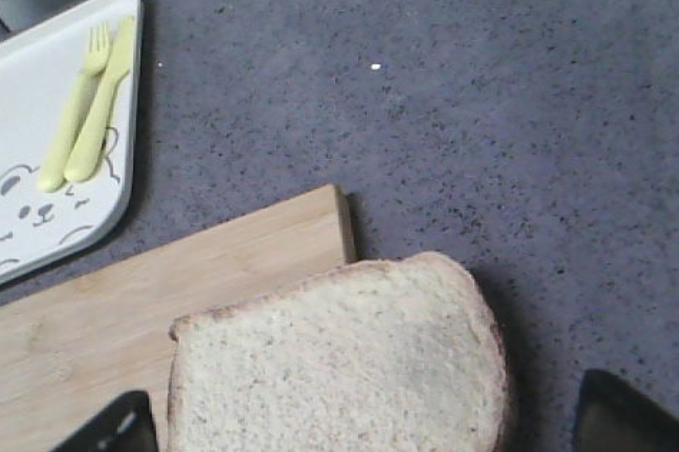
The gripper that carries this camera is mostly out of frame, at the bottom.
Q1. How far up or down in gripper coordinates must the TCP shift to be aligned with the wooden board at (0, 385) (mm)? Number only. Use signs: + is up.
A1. -122

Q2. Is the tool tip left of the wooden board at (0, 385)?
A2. no

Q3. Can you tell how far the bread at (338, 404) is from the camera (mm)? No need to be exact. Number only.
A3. 260

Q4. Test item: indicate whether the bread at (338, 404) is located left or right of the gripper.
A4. left

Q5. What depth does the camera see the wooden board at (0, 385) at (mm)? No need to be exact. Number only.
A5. 357

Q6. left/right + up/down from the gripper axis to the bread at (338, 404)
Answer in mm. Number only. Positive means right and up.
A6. [-11, -76]

